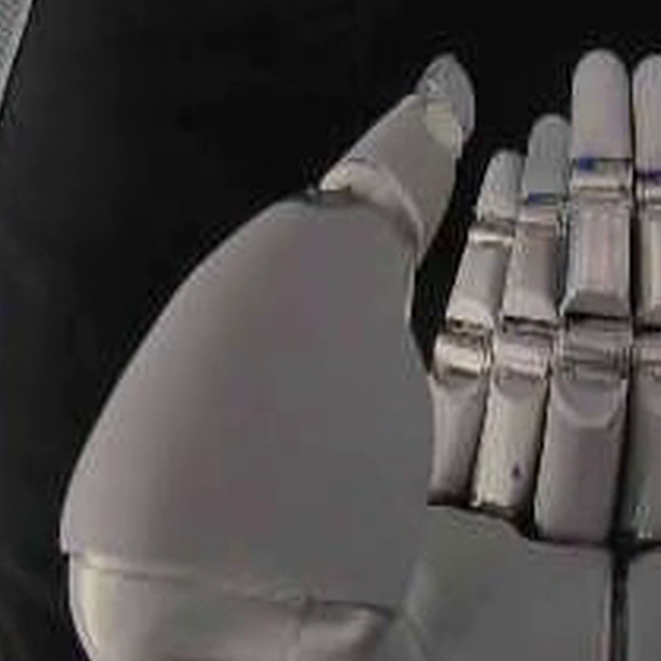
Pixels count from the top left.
how much further is pixel 42,333 than pixel 298,147 from the cam
19.2 centimeters

Check whether pixel 64,42 lies at a greater depth than pixel 86,292. Return a boolean.
true

Let me know the depth of pixel 105,264.
81.3 centimeters

how far away is pixel 105,264 from pixel 42,333
23.2 centimeters

I want to know how far pixel 112,371 is from the camera.
76.5 centimeters

